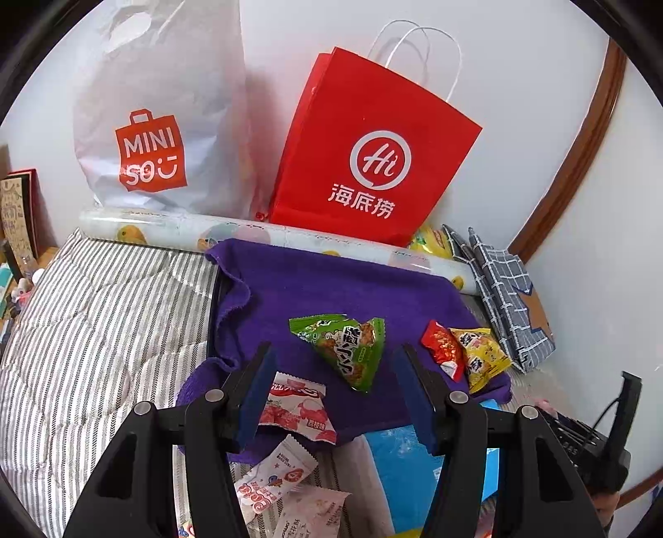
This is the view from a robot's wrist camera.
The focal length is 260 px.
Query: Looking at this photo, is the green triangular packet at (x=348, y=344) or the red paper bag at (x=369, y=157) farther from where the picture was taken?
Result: The red paper bag.
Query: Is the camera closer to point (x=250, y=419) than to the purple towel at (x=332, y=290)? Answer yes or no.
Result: Yes.
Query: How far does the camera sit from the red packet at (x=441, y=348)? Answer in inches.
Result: 10.7 in.
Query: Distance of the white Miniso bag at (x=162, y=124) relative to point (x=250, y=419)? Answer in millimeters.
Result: 270 mm.
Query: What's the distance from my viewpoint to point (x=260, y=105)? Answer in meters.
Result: 0.301 m.
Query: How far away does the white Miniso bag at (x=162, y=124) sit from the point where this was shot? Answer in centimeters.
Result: 17.5 cm.
